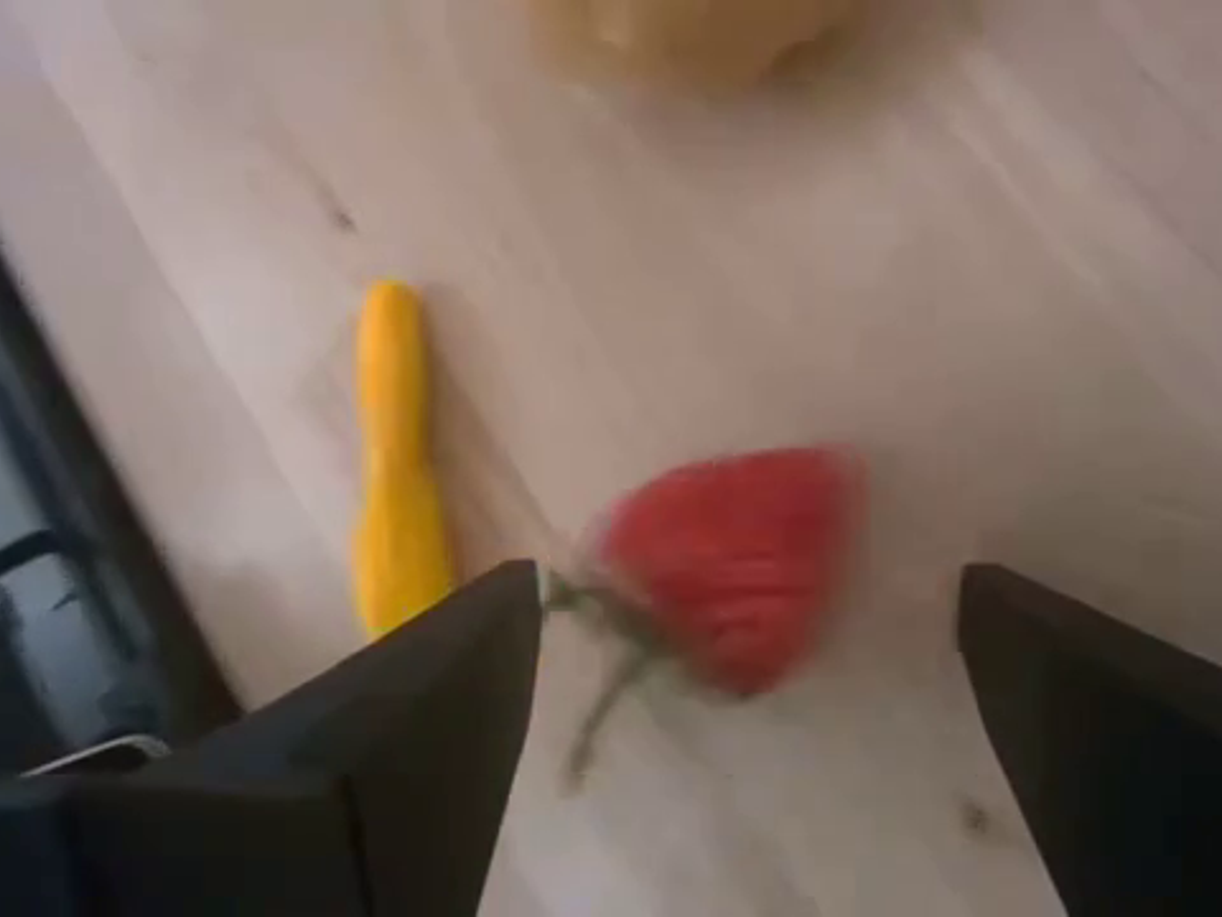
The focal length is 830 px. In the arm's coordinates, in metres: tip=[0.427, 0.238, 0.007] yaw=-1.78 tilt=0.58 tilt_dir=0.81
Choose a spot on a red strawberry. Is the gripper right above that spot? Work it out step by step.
Red strawberry: pixel (731, 561)
Spot straight below the gripper: (772, 589)
Gap right in the picture ~ -0.006 m
Gap up in the picture ~ 0.004 m
Picture right, in the arm's axes = (cos(yaw), sin(yaw)) = (cos(-1.78), sin(-1.78)) = (-0.208, -0.978)
Picture up, in the arm's axes = (-sin(yaw), cos(yaw)) = (0.978, -0.208)
Move = gap right * picture right + gap up * picture up = -0.006 * (-0.208, -0.978) + 0.004 * (0.978, -0.208) = (0.005, 0.005) m
Goal = tip + move = (0.427, 0.238) + (0.005, 0.005) = (0.432, 0.243) m
Length of the move = sqrt(0.005**2 + 0.005**2) = 0.007 m
Lined up (within 0.02 m)? 0.007 < 0.02, so yes
